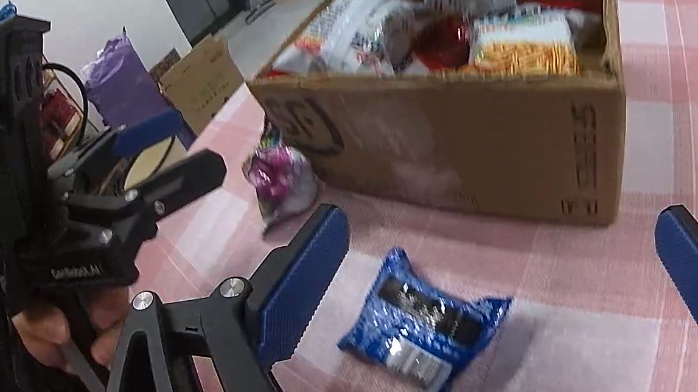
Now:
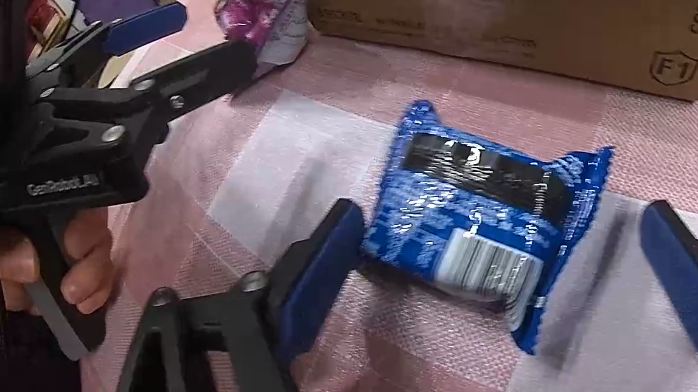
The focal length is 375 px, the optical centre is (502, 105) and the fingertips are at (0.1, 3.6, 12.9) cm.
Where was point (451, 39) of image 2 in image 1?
[420, 195]
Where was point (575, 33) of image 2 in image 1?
[501, 194]
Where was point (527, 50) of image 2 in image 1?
[474, 203]
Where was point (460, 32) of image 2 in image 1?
[424, 192]
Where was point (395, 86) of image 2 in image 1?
[383, 230]
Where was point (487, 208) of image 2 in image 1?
[421, 329]
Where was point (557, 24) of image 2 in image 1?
[488, 190]
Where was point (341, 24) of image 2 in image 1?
[341, 181]
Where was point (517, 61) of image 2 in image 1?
[471, 208]
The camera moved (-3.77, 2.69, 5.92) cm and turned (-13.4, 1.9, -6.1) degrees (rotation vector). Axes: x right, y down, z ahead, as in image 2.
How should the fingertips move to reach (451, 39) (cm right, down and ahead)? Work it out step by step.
Match in image 1: (420, 195)
Lens distortion: too large to triangulate
Estimated depth ≈ 16.3 cm
Right of the camera = (x - centre x) × depth / focal length = (451 - 502) × 16.3 / 375 = -2.2 cm
Down from the camera = (y - centre y) × depth / focal length = (39 - 105) × 16.3 / 375 = -2.9 cm
Offset = (right, down, depth) - fingertips = (-2.2, -2.9, 16.3) - (0.1, 3.6, 12.9) = (-2.3, -6.5, 3.4) cm
Between the fingers? no
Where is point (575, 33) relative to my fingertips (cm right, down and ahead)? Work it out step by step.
Match in image 1: (501, 194)
Lens distortion: small
Without the rotation = (501, 194) rotated by (13.4, -1.9, 6.1) degrees = (484, 104)
Parallax in x = 484 - 575 = -91 px
Pixels from centre = 484 - 502 = -18 px
Depth = (focal length × move right - pixels from centre × move ahead) / parallax = (375 × (-3.77) - (-18) × 5.92) / (-91) = (-1413.75 - (-106.56)) / (-91) = -1307.19 / (-91) = 14.4 cm
Right of the camera = (x - centre x) × depth / focal length = (575 - 502) × 14.4 / 375 = 2.8 cm
Down from the camera = (y - centre y) × depth / focal length = (33 - 105) × 14.4 / 375 = -2.8 cm
Offset = (right, down, depth) - fingertips = (2.8, -2.8, 14.4) - (0.1, 3.6, 12.9) = (2.7, -6.4, 1.5) cm
Between the fingers? no
